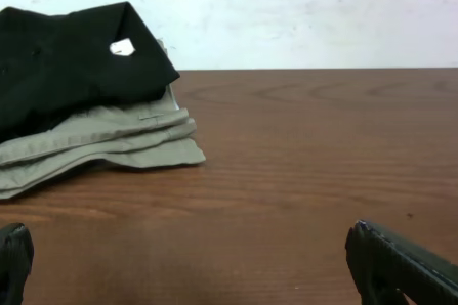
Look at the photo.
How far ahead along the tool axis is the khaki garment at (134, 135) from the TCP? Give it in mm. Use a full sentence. Counting only the direction the gripper points, the khaki garment at (134, 135) is ahead of the jaw tips by 243 mm.
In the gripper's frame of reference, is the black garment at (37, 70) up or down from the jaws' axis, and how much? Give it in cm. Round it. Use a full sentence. For the arm to point straight at the black garment at (37, 70), its up/down shift in the tool frame is 3 cm down.
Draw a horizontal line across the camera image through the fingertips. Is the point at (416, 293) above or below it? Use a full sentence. The point at (416, 293) appears below the fingertips in the camera image.
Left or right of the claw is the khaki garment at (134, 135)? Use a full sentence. Aligning the TCP with the khaki garment at (134, 135) requires a shift to the left.
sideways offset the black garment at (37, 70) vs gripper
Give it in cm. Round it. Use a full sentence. The lateral shift required before the jaws line up with the black garment at (37, 70) is 15 cm to the left.
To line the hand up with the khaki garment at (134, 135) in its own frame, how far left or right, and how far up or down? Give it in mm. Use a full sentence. The alignment correction needed for the khaki garment at (134, 135) in the gripper frame is 60 mm to the left and 99 mm down.
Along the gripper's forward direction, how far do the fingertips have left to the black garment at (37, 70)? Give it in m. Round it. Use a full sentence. The approach-axis offset between the TCP and the black garment at (37, 70) is 0.25 m.
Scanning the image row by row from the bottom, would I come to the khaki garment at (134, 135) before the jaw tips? No.
